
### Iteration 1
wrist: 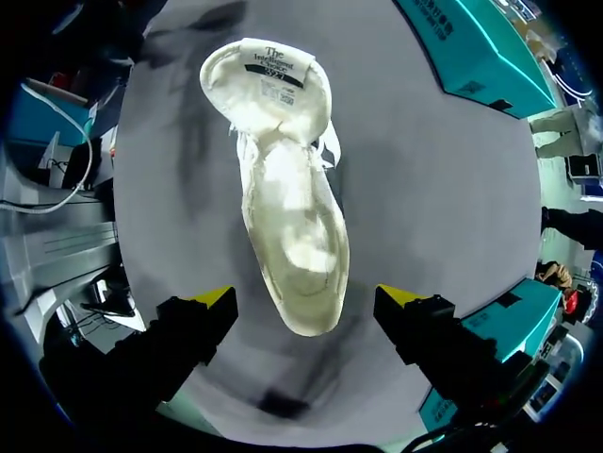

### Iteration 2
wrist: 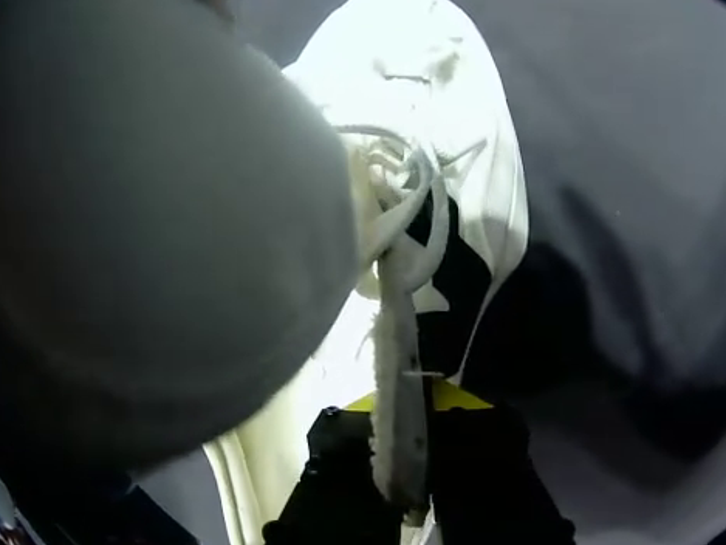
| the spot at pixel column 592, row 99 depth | 12.0 centimetres |
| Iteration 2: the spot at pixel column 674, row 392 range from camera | 10.2 centimetres |
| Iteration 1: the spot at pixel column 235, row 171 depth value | 23.9 centimetres |
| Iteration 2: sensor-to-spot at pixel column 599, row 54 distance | 11.5 centimetres |
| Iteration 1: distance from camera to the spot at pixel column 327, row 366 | 26.1 centimetres |
